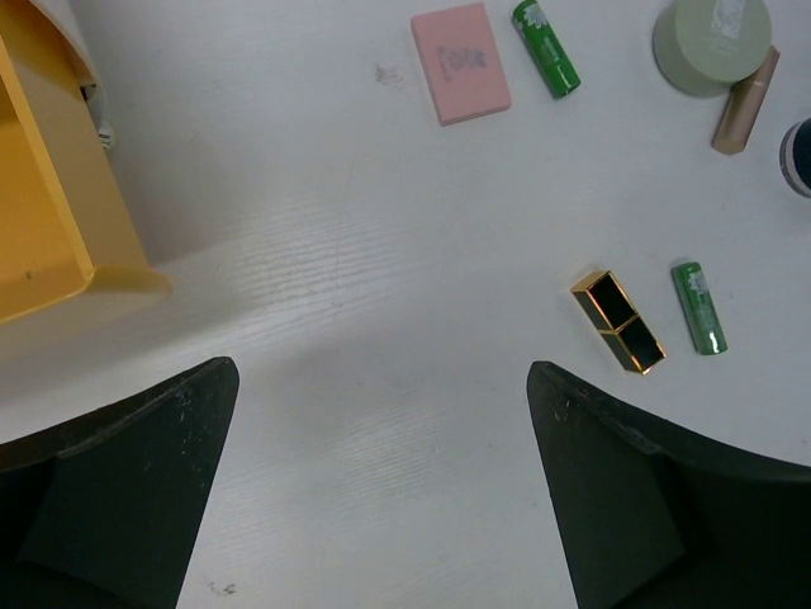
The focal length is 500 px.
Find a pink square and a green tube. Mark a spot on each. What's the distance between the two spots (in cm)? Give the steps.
Pink square: pixel (460, 61), depth ~ 33.6 cm
Green tube: pixel (546, 48), depth ~ 33.6 cm
Gap across the image ~ 6.0 cm
Depth gap = 33.6 - 33.6 = 0.0 cm
Straight-line distance = sqrt(gap across the image**2 + depth gap**2) = sqrt(6.0**2 + 0.0**2) = 6.0 cm
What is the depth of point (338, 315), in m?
0.329
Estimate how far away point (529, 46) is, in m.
0.343
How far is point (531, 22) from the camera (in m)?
0.335
